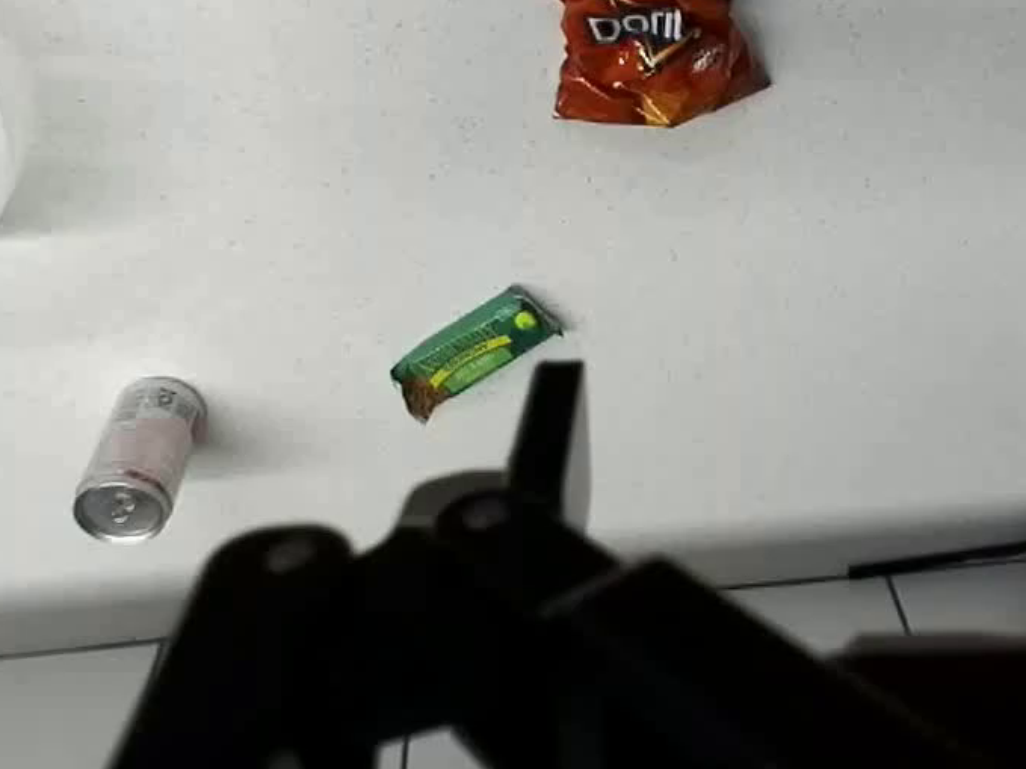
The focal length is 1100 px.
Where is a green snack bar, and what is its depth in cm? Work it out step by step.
Position in the image: (478, 351)
Opposite edges: (401, 395), (544, 304)
Apparent size = √((544 - 401)² + (395 - 304)²) = 169 px
Physical size ≈ 12.3 cm
Distance = focal length · physical size / apparent size = 1100 · 12.3 / 169 = 80.1 cm
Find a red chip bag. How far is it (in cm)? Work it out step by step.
Position in the image: (656, 46)
Opposite edges: (562, 45), (746, 25)
Apparent size = √((746 - 562)² + (45 - 25)²) = 185 px
Physical size ≈ 10.6 cm
Distance = focal length · physical size / apparent size = 1100 · 10.6 / 185 = 63.0 cm
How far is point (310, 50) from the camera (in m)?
0.646
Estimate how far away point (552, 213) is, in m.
0.725
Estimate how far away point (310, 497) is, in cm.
83.6
